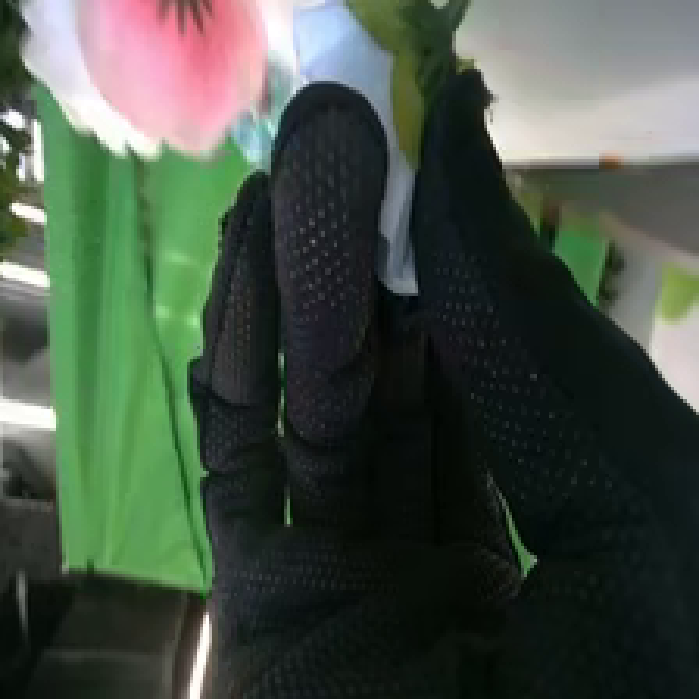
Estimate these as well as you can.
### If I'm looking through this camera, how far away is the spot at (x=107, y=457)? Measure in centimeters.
I'd say 124.6 centimeters.

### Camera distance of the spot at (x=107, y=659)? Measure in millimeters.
I'd say 2007 millimeters.

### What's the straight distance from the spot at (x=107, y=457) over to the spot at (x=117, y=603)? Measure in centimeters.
~136.8 centimeters

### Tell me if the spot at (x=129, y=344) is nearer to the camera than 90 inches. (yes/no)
yes

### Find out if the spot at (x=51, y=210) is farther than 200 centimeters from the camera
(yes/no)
no

